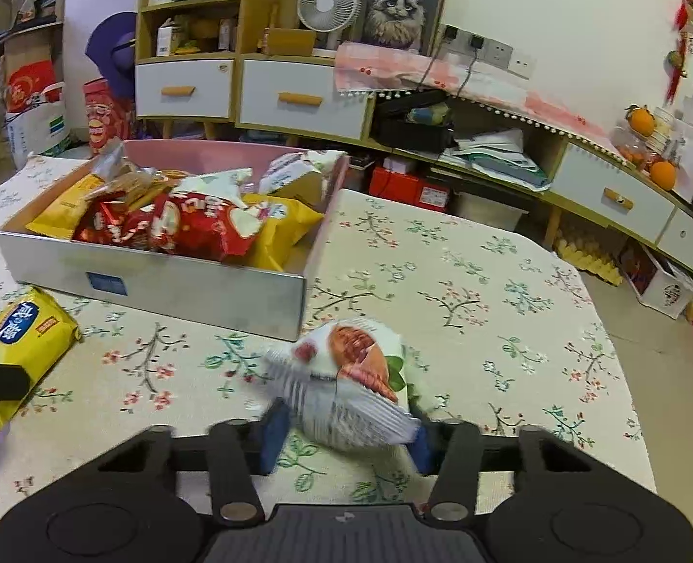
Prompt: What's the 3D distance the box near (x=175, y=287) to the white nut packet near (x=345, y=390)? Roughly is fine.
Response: approx. 12 centimetres

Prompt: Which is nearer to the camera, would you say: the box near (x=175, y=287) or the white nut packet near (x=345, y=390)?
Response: the white nut packet

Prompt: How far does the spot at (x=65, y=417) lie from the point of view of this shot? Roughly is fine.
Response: approx. 13 centimetres

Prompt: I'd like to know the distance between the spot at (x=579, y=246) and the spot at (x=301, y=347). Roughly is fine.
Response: approx. 124 centimetres

